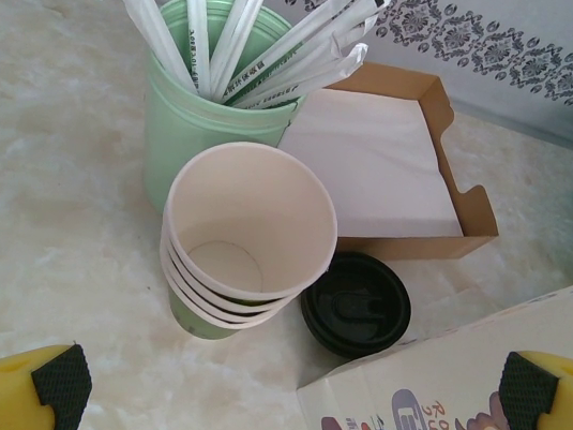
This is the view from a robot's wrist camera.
1. Tell me the depth offset from the surface at column 68, row 316 to the surface at column 502, row 192. Use cm.
Relative to the surface at column 68, row 316, the surface at column 502, row 192 is further back by 20.8 cm.
2. How far does the surface at column 101, row 160 sit from the surface at column 194, row 211? Use cm.
The vector from the surface at column 194, row 211 to the surface at column 101, row 160 has a length of 16.7 cm.
3. How far does the camera sit from the surface at column 436, row 377? Use cm.
Measured from the camera, the surface at column 436, row 377 is 18.6 cm away.
4. Find which of the surface at column 101, row 160 and the surface at column 194, row 211 lies farther from the camera.
Of the surface at column 101, row 160 and the surface at column 194, row 211, the more remote from the camera is the surface at column 101, row 160.
5. distance from the surface at column 197, row 73 to the surface at column 186, row 180? Use cm.
Taking depth into account, the surface at column 197, row 73 and the surface at column 186, row 180 are 11.4 cm apart.
6. Of the surface at column 186, row 180 and the surface at column 197, row 73, is the latter farther from the camera?
Yes.
